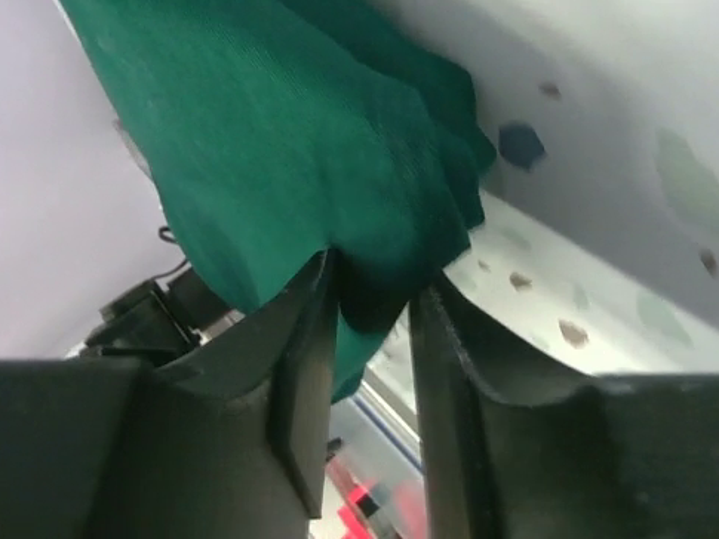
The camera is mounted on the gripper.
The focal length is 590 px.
### Could you tell me how far to the left or right the green cloth @ (298, 132) is from the fingers in mm? A rough figure will do.
left by 17

### Along the tool's pointing axis, how far past the tip is the green cloth @ (298, 132) in mm? A rough figure will do.
15

